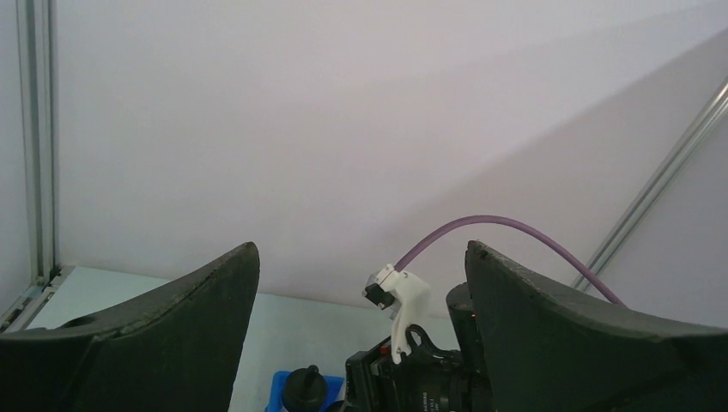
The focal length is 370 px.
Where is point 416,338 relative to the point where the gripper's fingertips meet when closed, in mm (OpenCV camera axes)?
(45, 95, 166)

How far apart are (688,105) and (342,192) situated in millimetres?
735

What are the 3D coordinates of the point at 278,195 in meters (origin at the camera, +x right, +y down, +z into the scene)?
(-0.166, -0.023, 0.703)

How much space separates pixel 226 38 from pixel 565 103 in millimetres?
616

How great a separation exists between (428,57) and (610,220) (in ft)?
2.03

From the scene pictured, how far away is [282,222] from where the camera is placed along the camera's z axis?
0.73 meters

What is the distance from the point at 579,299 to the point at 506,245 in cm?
82.8

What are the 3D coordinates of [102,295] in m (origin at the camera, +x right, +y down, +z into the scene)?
(-0.477, 0.160, 0.661)

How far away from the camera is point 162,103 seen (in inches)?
23.17

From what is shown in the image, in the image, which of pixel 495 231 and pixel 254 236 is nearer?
pixel 254 236

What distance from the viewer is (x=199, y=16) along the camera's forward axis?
0.53 metres

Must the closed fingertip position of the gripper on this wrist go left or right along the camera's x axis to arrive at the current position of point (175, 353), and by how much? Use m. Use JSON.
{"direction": "left", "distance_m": 0.041}

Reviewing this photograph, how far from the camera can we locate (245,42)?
1.838 feet

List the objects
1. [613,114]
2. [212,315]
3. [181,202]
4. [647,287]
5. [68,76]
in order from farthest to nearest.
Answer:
[647,287] → [613,114] → [181,202] → [68,76] → [212,315]

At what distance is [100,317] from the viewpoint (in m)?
0.08

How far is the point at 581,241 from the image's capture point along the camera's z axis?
0.90m

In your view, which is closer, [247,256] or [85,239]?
[247,256]

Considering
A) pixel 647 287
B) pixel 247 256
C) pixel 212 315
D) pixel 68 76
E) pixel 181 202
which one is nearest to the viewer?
pixel 212 315

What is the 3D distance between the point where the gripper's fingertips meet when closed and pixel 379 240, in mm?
651

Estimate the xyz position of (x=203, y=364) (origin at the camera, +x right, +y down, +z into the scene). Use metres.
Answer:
(-0.042, 0.041, 0.095)

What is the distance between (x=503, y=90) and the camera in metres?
0.67

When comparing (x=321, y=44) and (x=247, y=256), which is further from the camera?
(x=321, y=44)

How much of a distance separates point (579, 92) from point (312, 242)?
59.8cm

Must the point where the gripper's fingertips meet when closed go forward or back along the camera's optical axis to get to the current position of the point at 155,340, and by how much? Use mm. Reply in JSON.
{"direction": "back", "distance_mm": 76}

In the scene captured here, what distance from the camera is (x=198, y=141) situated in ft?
2.06

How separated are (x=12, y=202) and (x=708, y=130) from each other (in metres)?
1.28

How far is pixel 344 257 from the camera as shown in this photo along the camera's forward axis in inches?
31.63
